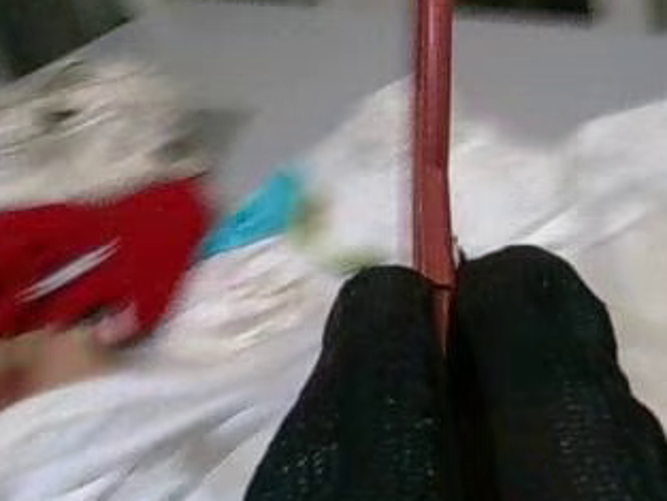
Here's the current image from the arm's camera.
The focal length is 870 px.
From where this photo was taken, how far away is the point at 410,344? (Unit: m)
0.08 m
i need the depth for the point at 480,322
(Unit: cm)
8 cm
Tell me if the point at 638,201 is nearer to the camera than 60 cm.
Yes
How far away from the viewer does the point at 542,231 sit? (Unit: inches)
17 in
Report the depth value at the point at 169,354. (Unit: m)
0.46 m
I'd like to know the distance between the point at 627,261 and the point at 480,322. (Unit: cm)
32 cm
